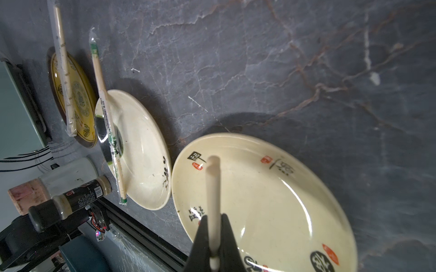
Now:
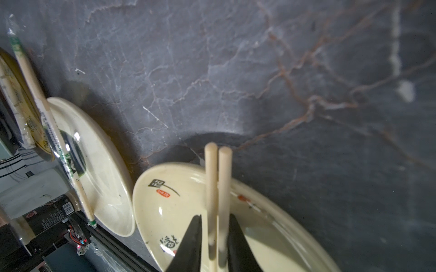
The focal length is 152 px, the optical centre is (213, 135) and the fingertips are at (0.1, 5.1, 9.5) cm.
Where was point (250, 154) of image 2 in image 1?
[273, 127]
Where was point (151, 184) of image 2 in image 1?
[190, 157]
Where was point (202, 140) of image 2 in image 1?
[235, 120]
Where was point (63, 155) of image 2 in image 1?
[111, 137]
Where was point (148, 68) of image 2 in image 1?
[197, 67]
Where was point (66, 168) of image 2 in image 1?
[112, 149]
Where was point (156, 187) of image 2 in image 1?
[193, 160]
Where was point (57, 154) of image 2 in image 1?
[103, 138]
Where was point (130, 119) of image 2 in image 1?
[175, 107]
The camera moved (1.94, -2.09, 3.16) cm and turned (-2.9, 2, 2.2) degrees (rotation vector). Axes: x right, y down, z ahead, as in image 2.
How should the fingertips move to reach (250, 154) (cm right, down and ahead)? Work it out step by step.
Match in image 1: (273, 127)
Lens distortion: small, but non-square pixels can throw off triangulation
Depth ≈ 7.7 cm
Right of the camera = (x - centre x) * depth / focal length = (250 - 213) * 7.7 / 152 = 1.9 cm
Down from the camera = (y - centre y) * depth / focal length = (154 - 135) * 7.7 / 152 = 1.0 cm
From the fingertips = (right, down, depth) - fingertips = (1.9, 1.0, 7.7) - (0.1, 5.1, 9.5) = (1.8, -4.1, -1.8) cm
Between the fingers? no
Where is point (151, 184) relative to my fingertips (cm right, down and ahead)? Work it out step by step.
Match in image 1: (190, 157)
Lens distortion: small
Corrected for the turn = (190, 157) rotated by (2.9, -2, -2.2) degrees = (185, 150)
Disparity in x = 185 - 151 = 34 px
Pixels from centre = 185 - 213 = -28 px
Depth = (focal length * move right - pixels from centre * move ahead) / disparity = (152 * 1.94 - (-28) * 3.16) / 34 = (294.88 - (-88.48)) / 34 = 383.36 / 34 = 11.3 cm
Right of the camera ≈ -4.6 cm
Down from the camera ≈ 3.4 cm
From the fingertips = (right, down, depth) - fingertips = (-4.6, 3.4, 11.3) - (0.1, 5.1, 9.5) = (-4.7, -1.7, 1.8) cm
Between the fingers? no
